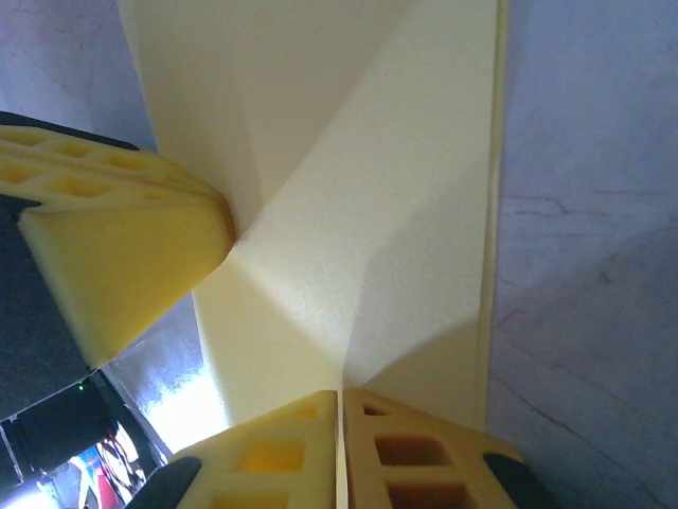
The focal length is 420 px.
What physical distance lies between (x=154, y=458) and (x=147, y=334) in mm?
181

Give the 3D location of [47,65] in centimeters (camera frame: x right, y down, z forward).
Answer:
(-12.0, -8.0, 17.2)

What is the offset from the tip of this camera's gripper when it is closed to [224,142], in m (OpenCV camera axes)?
(-0.026, -0.060, 0.000)

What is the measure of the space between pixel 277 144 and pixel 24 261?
0.05 m

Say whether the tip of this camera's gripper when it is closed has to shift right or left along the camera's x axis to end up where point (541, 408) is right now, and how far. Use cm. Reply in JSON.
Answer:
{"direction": "right", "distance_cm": 2.7}

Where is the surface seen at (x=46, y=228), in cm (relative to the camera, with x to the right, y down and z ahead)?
(-4.9, -0.5, 7.0)

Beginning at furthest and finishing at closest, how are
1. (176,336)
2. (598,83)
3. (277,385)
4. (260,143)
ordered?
1. (176,336)
2. (277,385)
3. (260,143)
4. (598,83)

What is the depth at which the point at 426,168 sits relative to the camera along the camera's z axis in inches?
2.26

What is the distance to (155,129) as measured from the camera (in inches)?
4.59

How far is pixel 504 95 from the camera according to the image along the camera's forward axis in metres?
0.05

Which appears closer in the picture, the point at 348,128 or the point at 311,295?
the point at 348,128

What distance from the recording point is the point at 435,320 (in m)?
0.07

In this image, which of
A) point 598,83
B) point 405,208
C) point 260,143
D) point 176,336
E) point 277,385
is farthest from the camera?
point 176,336

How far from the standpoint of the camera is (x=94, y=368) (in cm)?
8.4

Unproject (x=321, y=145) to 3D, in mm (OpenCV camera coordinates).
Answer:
(-2, -19, 71)

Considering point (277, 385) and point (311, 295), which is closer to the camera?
point (311, 295)

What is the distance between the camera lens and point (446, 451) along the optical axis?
0.07 metres

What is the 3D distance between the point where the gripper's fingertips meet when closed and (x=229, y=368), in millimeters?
56

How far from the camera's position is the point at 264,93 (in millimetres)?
77

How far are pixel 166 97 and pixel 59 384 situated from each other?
2.80 inches

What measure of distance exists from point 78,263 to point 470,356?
0.07m

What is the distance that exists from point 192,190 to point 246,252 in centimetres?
1.9

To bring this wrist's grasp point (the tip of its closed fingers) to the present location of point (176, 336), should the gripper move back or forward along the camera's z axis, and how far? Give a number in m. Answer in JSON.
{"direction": "forward", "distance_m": 0.076}

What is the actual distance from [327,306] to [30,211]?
5.5 centimetres

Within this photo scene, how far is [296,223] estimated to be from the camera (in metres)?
0.08

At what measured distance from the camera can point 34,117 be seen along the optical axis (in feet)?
0.72

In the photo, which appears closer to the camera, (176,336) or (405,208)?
(405,208)
